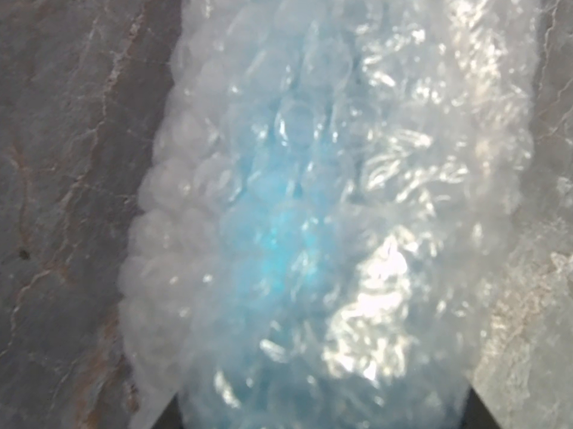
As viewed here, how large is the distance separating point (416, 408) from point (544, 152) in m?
0.105

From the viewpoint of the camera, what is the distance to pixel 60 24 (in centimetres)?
12.9

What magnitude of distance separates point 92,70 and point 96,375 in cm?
8.9

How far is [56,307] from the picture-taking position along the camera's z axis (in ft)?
0.421

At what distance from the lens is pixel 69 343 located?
5.05 inches

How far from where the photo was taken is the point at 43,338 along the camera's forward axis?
5.04 inches

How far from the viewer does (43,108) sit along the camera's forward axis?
12.9 cm

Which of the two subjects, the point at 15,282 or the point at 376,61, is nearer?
the point at 376,61

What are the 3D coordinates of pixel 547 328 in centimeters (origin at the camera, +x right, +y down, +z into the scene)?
(8.8, 3.6, 13.4)

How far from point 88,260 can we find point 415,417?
0.102 metres

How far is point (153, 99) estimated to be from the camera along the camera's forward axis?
0.130 metres

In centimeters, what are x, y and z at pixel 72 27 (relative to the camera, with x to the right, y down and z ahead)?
(-6.9, -5.7, 12.9)

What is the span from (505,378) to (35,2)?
0.191 metres

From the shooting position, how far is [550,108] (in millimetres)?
135

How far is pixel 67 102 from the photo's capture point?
0.424ft

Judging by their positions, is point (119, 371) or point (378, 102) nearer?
point (378, 102)
